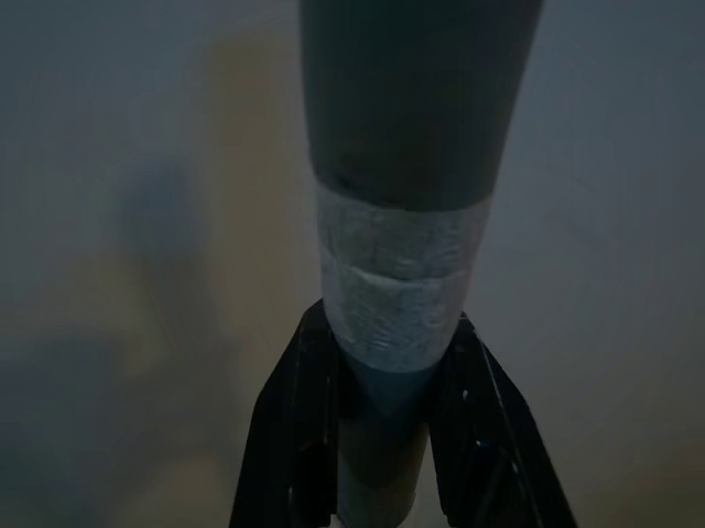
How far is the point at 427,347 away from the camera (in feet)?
0.23

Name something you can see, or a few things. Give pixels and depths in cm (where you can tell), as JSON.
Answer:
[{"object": "broom handle", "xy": [415, 100]}, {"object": "pale tape", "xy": [401, 288], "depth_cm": 6.2}]

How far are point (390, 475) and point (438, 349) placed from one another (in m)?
0.04

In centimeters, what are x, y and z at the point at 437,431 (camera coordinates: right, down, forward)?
(1.4, 3.0, 7.9)

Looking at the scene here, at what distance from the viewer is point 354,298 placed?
0.215ft

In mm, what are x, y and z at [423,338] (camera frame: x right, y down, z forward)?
(10, 11, 68)

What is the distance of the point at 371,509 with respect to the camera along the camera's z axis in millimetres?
101

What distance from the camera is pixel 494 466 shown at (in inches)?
2.62

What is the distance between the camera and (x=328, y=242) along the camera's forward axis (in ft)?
0.21

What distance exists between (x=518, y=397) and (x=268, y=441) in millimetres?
40

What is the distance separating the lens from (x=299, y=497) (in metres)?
0.06

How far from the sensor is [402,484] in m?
0.10

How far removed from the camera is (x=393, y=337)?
0.07 m

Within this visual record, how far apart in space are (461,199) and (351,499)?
75mm

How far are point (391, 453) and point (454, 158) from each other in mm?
61
